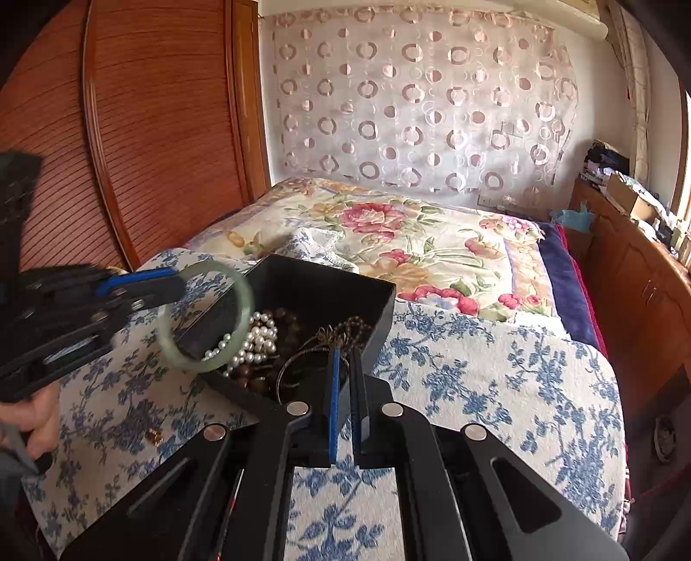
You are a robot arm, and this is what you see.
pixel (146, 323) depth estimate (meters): 0.257
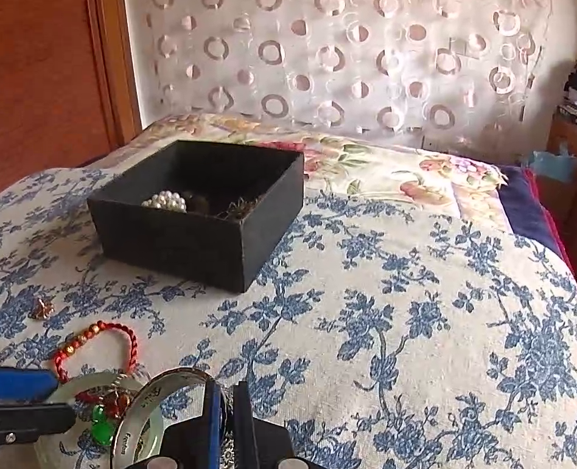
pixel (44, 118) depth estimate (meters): 0.981
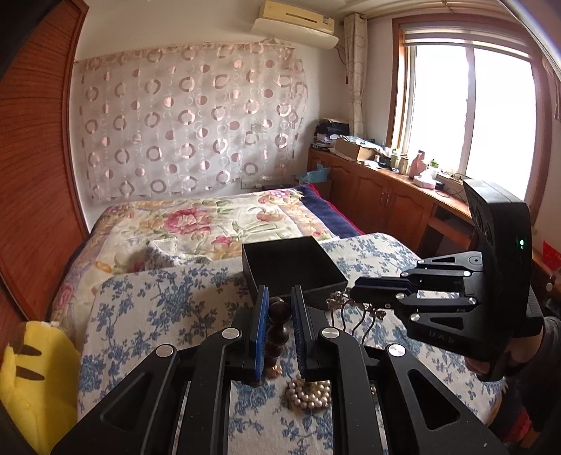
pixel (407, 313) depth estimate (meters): 0.135
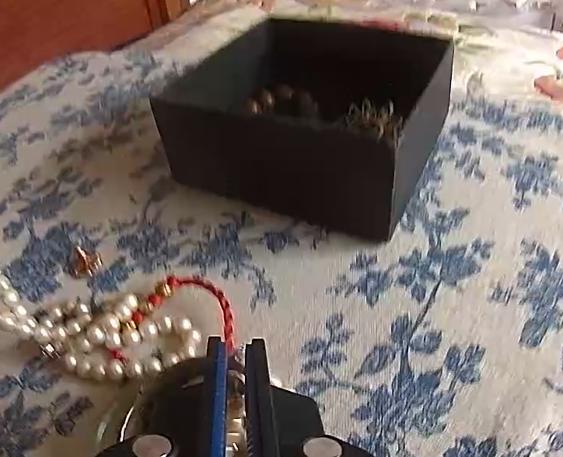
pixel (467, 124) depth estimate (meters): 0.288
